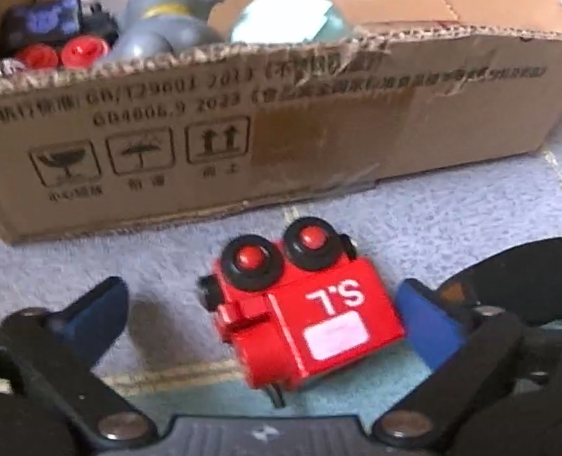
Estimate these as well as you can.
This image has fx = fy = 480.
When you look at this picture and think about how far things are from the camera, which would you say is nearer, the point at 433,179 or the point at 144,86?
the point at 144,86
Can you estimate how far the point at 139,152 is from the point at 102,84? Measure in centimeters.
~3.0 cm
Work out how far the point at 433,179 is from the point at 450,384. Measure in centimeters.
~14.6 cm
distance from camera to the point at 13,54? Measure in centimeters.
~16.0 cm
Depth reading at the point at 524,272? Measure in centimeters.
~17.5 cm
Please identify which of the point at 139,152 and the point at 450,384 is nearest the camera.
the point at 450,384
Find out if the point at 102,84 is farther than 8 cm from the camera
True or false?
true
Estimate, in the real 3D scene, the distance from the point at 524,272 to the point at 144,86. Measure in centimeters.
~15.5 cm
